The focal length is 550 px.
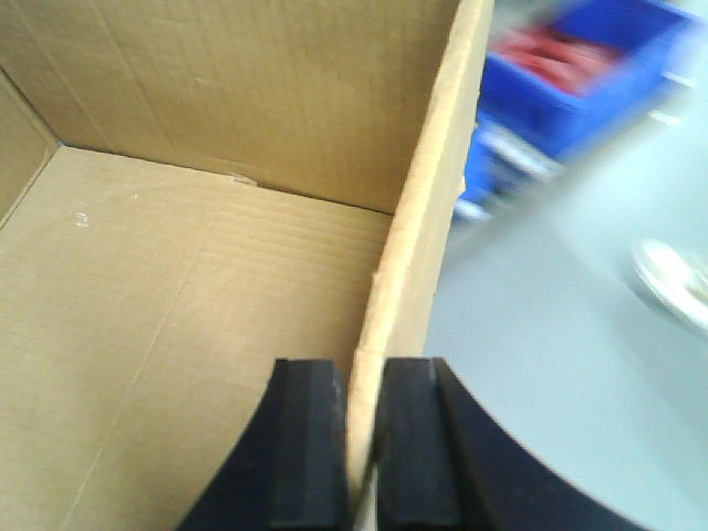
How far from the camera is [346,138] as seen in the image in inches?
11.96

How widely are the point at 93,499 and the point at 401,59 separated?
0.262m

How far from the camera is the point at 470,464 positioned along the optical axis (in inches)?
3.15

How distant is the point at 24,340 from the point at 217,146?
0.528ft

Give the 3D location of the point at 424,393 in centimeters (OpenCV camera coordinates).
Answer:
(1.3, 2.6, 9.9)

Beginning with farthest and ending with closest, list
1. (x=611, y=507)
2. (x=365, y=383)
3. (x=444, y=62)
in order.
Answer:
1. (x=611, y=507)
2. (x=444, y=62)
3. (x=365, y=383)

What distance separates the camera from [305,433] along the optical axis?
3.41 inches

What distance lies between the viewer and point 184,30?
272 millimetres

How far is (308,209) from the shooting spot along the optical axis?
0.356 meters

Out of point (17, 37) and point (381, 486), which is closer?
point (381, 486)

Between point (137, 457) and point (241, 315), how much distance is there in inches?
3.56

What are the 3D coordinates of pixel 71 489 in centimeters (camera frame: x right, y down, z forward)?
(-14.3, 12.3, 28.0)

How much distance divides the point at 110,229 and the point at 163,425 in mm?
140

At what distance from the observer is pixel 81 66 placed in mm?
318

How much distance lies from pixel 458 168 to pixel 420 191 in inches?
3.47

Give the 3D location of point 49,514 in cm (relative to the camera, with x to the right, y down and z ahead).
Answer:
(-14.9, 13.1, 27.0)

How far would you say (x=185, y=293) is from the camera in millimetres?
332

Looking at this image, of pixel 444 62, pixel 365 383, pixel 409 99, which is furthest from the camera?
pixel 409 99

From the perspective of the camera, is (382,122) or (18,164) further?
(18,164)

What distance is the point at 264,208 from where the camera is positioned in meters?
0.358

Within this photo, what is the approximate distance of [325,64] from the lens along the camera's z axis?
10.41 inches

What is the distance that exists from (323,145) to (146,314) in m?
0.146

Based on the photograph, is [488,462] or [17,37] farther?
[17,37]
